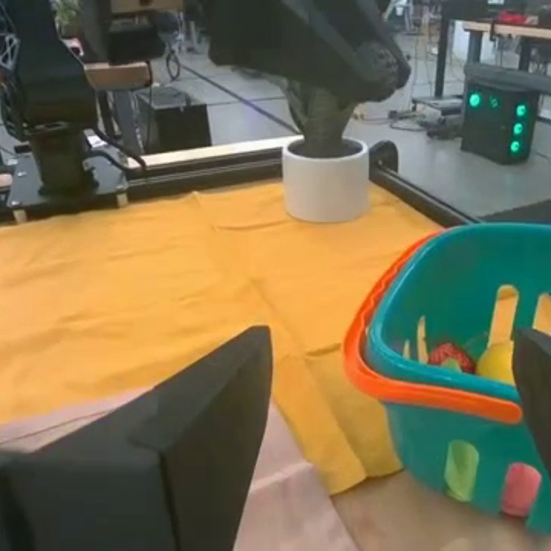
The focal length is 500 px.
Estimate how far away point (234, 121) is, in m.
3.848
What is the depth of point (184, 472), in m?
0.064
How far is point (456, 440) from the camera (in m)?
0.222
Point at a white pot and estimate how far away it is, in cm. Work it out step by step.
Location: (325, 182)
Opposite edges: (283, 180), (368, 180)
Size in the image = 368 - 283 = 85 px
Real size ≈ 9.3 cm
Depth = focal length × real size / size in the image = 500 × 9.3 / 85 = 54.7 cm
